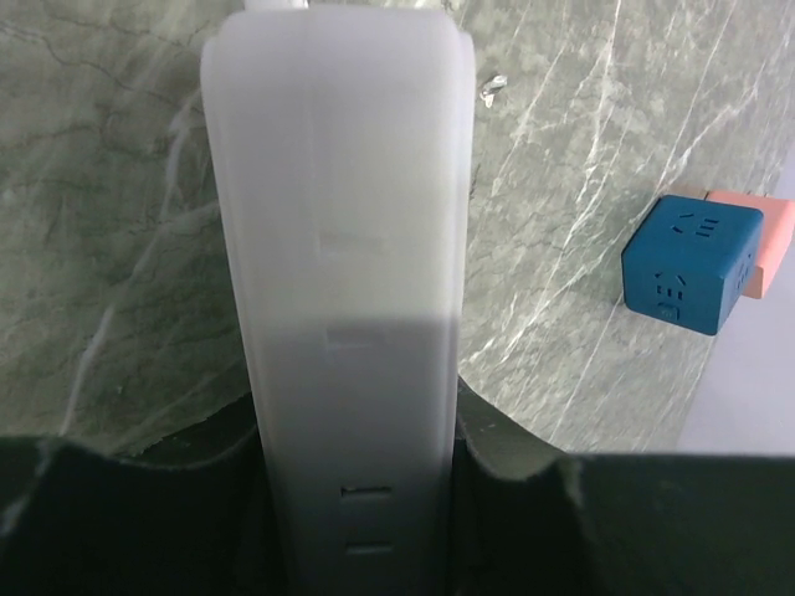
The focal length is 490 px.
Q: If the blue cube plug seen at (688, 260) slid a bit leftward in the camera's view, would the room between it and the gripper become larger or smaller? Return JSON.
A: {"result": "smaller"}
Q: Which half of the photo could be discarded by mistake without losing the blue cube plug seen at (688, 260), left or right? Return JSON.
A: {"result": "left"}
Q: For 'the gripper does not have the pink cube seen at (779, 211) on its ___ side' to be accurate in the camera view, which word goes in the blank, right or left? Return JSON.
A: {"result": "left"}
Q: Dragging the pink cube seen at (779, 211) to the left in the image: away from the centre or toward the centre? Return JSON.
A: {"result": "toward the centre"}
